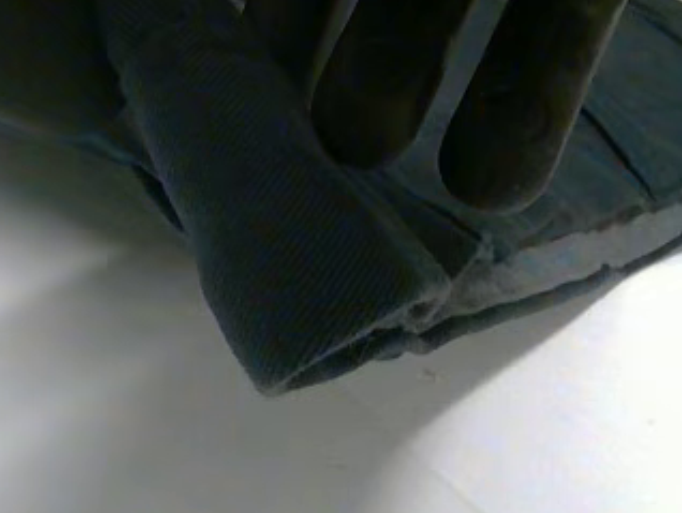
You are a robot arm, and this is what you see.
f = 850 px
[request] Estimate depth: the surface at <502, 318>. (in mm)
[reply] The camera is 233 mm from the surface at <502, 318>.
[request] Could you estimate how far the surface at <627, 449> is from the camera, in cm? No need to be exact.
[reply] Maybe 22 cm.
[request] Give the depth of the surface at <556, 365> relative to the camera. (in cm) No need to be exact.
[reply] Roughly 23 cm.
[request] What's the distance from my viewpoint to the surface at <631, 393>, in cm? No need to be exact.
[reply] It's about 23 cm away.
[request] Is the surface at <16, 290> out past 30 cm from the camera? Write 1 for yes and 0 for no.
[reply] 0
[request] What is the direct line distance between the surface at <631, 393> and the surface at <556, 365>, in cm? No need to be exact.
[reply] Looks like 2 cm.
